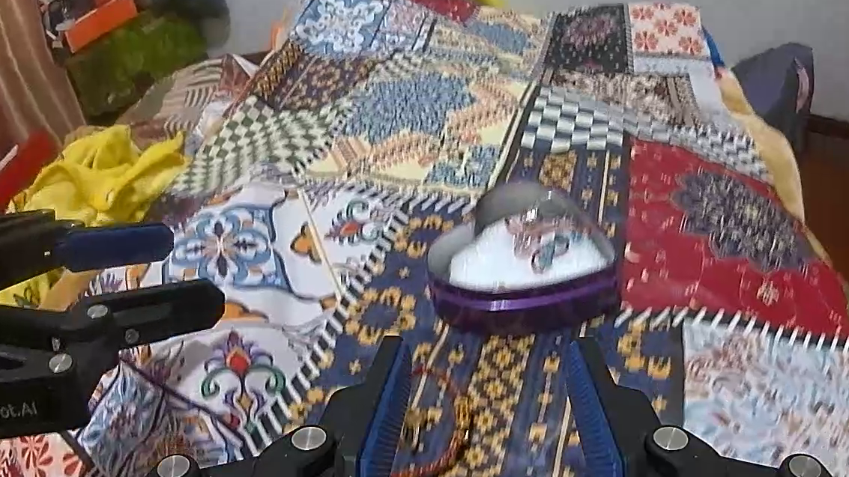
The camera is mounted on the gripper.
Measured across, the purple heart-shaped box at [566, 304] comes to 4 inches.
